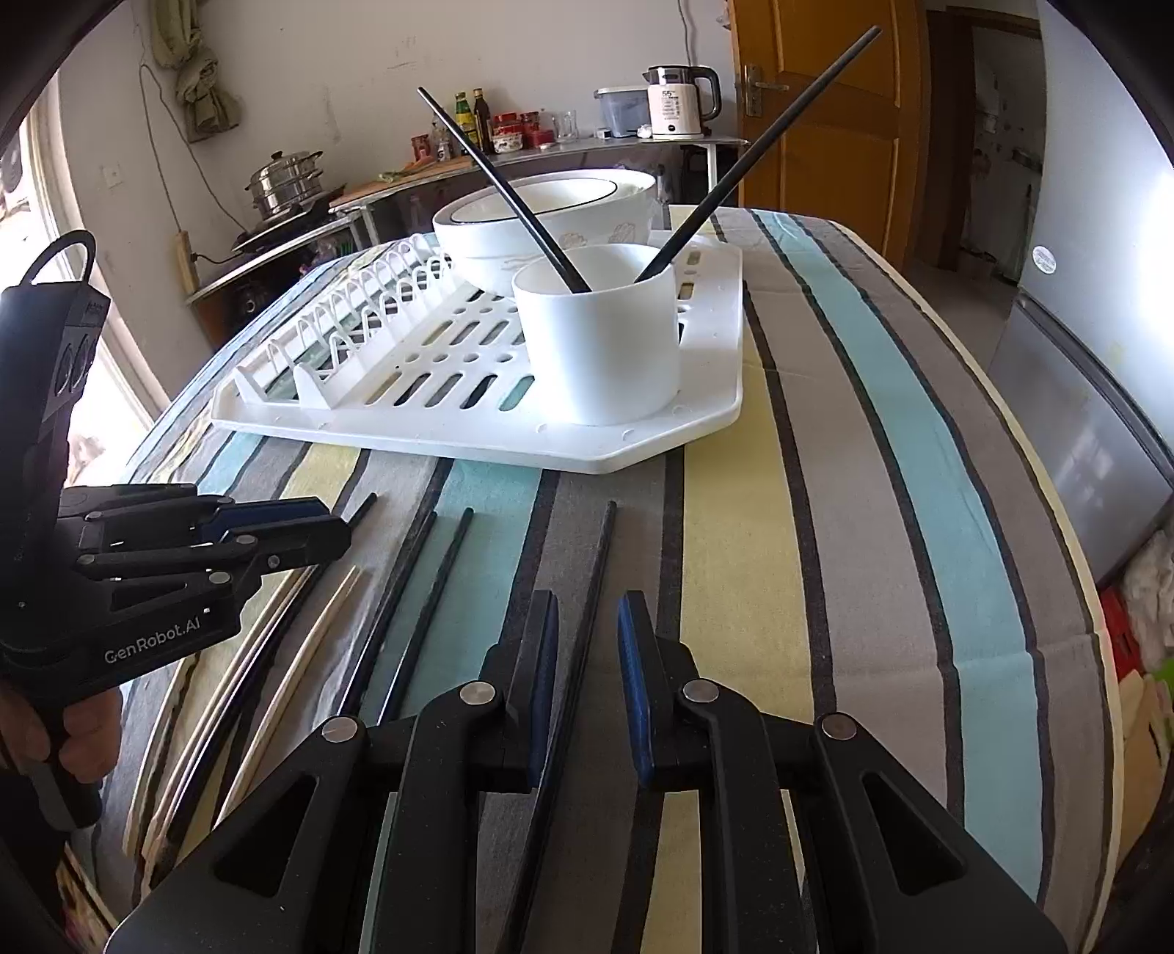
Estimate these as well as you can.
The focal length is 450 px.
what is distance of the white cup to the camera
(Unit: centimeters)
16.4 centimetres
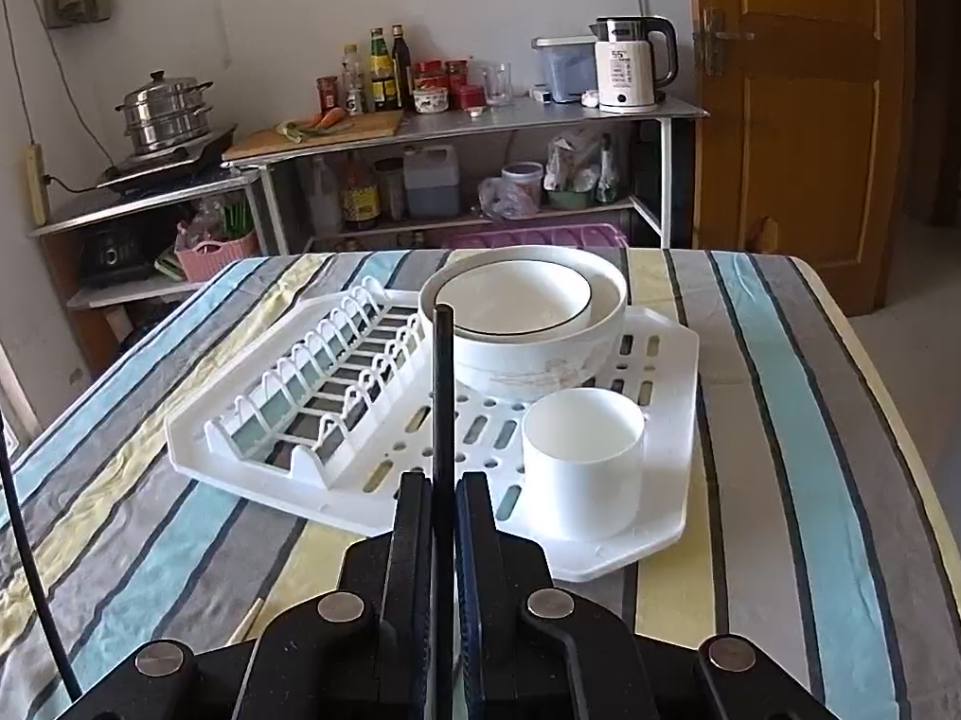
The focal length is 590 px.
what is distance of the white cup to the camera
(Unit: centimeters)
32.0 centimetres
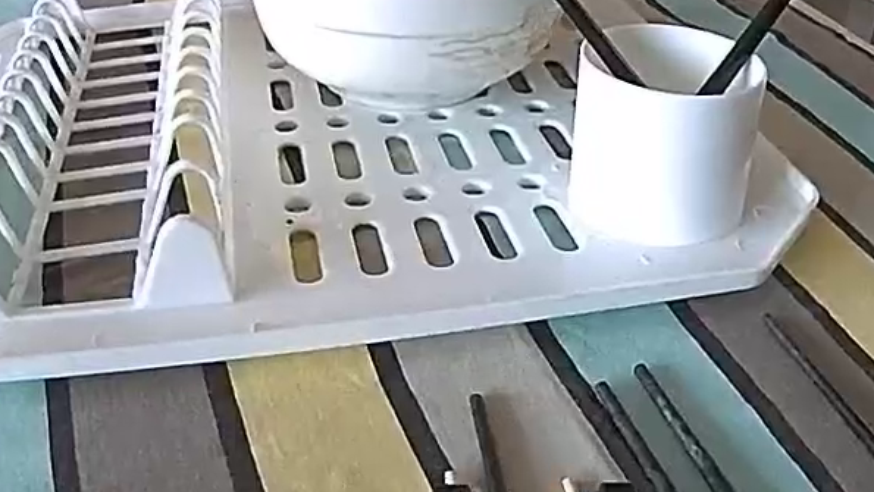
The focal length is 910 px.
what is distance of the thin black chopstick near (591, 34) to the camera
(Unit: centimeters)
31.9 centimetres
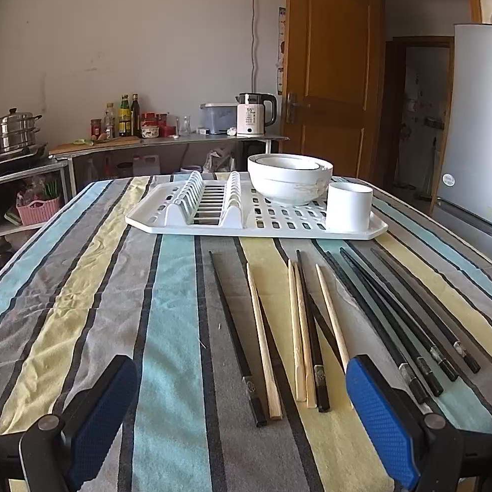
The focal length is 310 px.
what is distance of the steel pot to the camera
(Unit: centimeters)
105.0 centimetres
